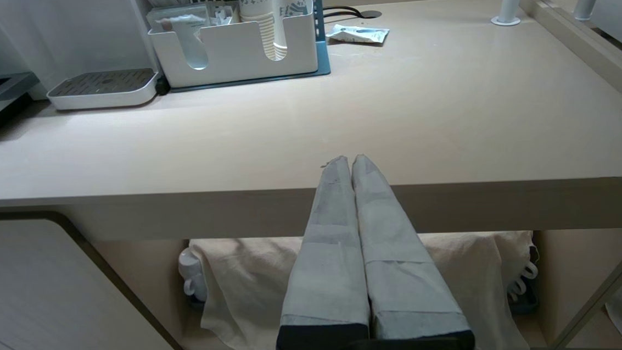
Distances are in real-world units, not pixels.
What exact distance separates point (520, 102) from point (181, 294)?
2.528 feet

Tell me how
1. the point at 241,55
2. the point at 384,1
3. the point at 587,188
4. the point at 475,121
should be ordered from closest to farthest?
the point at 587,188
the point at 475,121
the point at 241,55
the point at 384,1

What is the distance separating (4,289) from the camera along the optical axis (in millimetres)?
669

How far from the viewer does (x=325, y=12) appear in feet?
3.022

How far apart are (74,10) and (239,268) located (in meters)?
0.574

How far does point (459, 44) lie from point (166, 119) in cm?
57.3

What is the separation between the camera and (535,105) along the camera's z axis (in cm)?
52.3

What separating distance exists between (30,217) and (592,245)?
882mm

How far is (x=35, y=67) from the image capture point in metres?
0.675

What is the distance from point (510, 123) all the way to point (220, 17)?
1.654ft

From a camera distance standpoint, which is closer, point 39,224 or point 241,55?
point 39,224

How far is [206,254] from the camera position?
0.789 metres

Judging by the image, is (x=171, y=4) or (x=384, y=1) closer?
(x=171, y=4)

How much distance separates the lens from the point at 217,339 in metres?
0.832

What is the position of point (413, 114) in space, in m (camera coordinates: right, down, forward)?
(0.156, -0.092, 0.540)

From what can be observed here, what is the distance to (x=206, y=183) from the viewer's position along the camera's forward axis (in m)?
0.473

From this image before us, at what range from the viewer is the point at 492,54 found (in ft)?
2.174

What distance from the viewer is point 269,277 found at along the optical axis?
798mm

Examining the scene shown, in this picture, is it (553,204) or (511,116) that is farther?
(511,116)

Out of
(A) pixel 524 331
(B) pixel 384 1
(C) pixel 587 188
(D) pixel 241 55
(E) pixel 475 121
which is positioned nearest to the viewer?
(C) pixel 587 188

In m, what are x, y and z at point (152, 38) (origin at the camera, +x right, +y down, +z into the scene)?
(-0.270, -0.232, 0.626)

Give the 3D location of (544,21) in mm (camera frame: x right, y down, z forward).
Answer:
(482, -316, 733)

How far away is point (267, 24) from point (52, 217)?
450mm
